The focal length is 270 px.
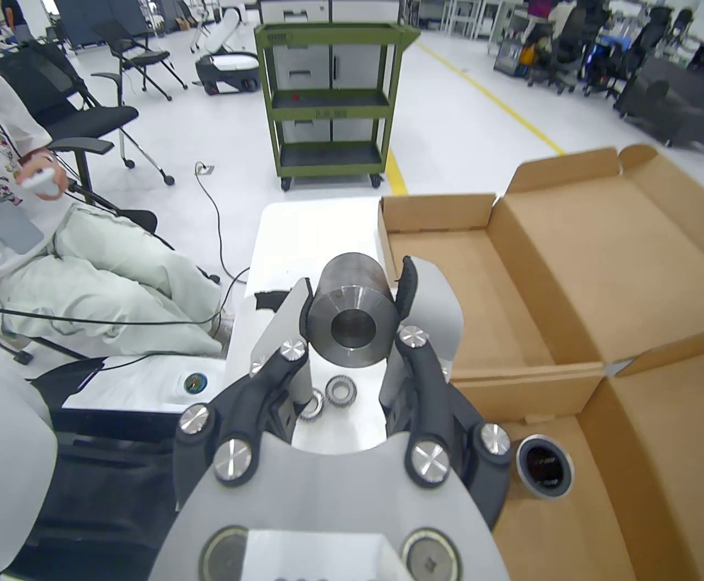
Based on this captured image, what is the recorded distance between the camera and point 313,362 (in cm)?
35.0

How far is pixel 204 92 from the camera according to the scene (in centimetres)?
279.8

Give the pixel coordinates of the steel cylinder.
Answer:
(352, 287)

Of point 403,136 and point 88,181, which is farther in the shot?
point 403,136

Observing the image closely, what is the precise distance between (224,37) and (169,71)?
105.0cm

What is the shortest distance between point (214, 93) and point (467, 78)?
2.905 meters

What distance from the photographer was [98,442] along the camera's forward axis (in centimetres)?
58.2

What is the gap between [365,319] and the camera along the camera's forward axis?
0.107 meters

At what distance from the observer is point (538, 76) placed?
291.9cm

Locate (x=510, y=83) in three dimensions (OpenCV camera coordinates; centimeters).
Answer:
(203.1, -234.7, 301.0)

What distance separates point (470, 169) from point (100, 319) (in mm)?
1989

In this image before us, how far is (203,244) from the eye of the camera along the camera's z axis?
4.362ft

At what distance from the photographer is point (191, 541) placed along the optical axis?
4.5 centimetres

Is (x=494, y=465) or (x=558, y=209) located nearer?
(x=494, y=465)

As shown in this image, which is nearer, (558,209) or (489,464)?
(489,464)

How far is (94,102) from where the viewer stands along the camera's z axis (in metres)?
1.497

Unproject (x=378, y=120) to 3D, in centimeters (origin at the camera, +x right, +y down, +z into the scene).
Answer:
(21.4, -95.2, 157.7)

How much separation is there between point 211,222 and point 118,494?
1.235m
